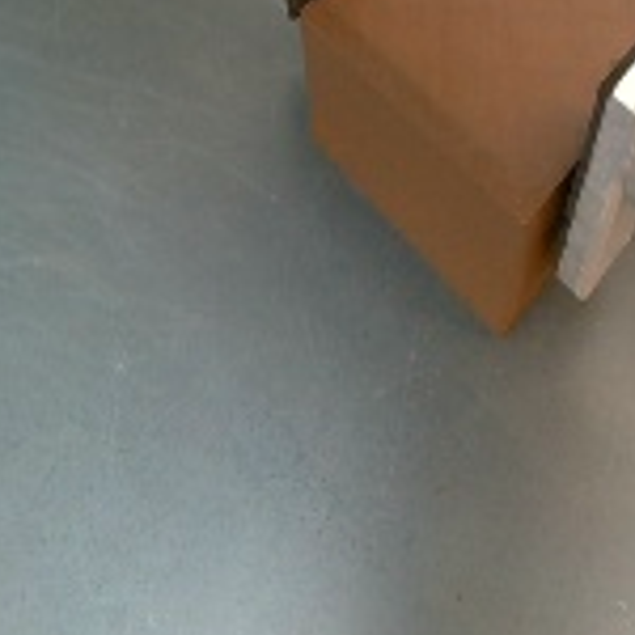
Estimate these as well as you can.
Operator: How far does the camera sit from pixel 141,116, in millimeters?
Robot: 169 millimeters
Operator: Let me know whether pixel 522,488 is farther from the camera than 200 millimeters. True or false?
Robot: False
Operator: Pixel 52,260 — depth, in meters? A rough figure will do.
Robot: 0.15 meters
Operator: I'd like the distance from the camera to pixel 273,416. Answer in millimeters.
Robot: 134 millimeters
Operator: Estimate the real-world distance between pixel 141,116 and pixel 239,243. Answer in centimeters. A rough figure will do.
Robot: 4 centimeters
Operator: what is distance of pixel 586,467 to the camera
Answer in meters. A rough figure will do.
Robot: 0.12 meters
